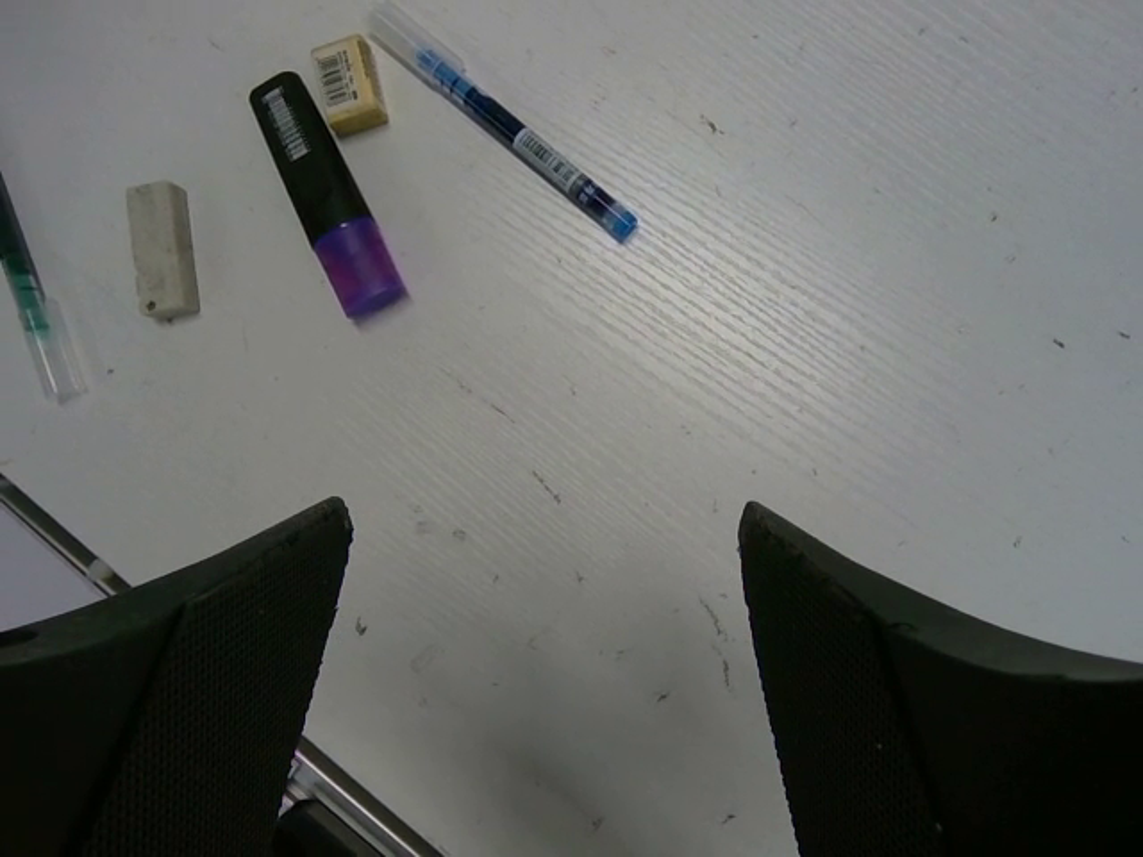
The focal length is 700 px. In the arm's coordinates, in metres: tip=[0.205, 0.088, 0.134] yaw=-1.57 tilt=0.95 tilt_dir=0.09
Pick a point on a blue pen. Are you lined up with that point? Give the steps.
Blue pen: at (402, 36)
Going straight down, the gripper lands at: (596, 499)
Gap right in the picture: about -0.080 m
Gap up in the picture: about 0.188 m
Picture right, in the arm's axes = (cos(yaw), sin(yaw)) = (cos(-1.57), sin(-1.57)) = (0.001, -1.000)
Picture up, in the arm's axes = (-sin(yaw), cos(yaw)) = (1.000, 0.001)
Move = gap right * picture right + gap up * picture up = -0.080 * (0.001, -1.000) + 0.188 * (1.000, 0.001) = (0.188, 0.080) m
Target = tip + move = (0.205, 0.088) + (0.188, 0.080) = (0.393, 0.168) m
Distance to move = sqrt(0.188^2 + 0.080^2) = 0.204 m
Lined up (within 0.02 m)? 0.204 >= 0.02, so no
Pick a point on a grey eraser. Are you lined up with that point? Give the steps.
Grey eraser: at (165, 281)
Going straight down, the gripper lands at: (596, 499)
Gap right in the picture: about -0.178 m
Gap up in the picture: about 0.088 m
Picture right, in the arm's axes = (cos(yaw), sin(yaw)) = (cos(-1.57), sin(-1.57)) = (0.001, -1.000)
Picture up, in the arm's axes = (-sin(yaw), cos(yaw)) = (1.000, 0.001)
Move = gap right * picture right + gap up * picture up = -0.178 * (0.001, -1.000) + 0.088 * (1.000, 0.001) = (0.088, 0.178) m
Target = tip + move = (0.205, 0.088) + (0.088, 0.178) = (0.293, 0.266) m
Distance to move = sqrt(0.088^2 + 0.178^2) = 0.199 m
Lined up (within 0.02 m)? 0.199 >= 0.02, so no
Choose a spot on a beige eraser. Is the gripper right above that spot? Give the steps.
Beige eraser: at (343, 63)
Going straight down, the gripper lands at: (596, 499)
Gap right in the picture: about -0.100 m
Gap up in the picture: about 0.173 m
Picture right, in the arm's axes = (cos(yaw), sin(yaw)) = (cos(-1.57), sin(-1.57)) = (0.001, -1.000)
Picture up, in the arm's axes = (-sin(yaw), cos(yaw)) = (1.000, 0.001)
Move = gap right * picture right + gap up * picture up = -0.100 * (0.001, -1.000) + 0.173 * (1.000, 0.001) = (0.173, 0.100) m
Target = tip + move = (0.205, 0.088) + (0.173, 0.100) = (0.378, 0.188) m
Distance to move = sqrt(0.173^2 + 0.100^2) = 0.200 m
Lined up (within 0.02 m)? 0.200 >= 0.02, so no
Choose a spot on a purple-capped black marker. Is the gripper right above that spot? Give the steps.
Purple-capped black marker: at (343, 232)
Going straight down, the gripper lands at: (596, 499)
Gap right in the picture: about -0.098 m
Gap up in the picture: about 0.103 m
Picture right, in the arm's axes = (cos(yaw), sin(yaw)) = (cos(-1.57), sin(-1.57)) = (0.001, -1.000)
Picture up, in the arm's axes = (-sin(yaw), cos(yaw)) = (1.000, 0.001)
Move = gap right * picture right + gap up * picture up = -0.098 * (0.001, -1.000) + 0.103 * (1.000, 0.001) = (0.103, 0.098) m
Target = tip + move = (0.205, 0.088) + (0.103, 0.098) = (0.308, 0.186) m
Distance to move = sqrt(0.103^2 + 0.098^2) = 0.142 m
Lined up (within 0.02 m)? 0.142 >= 0.02, so no
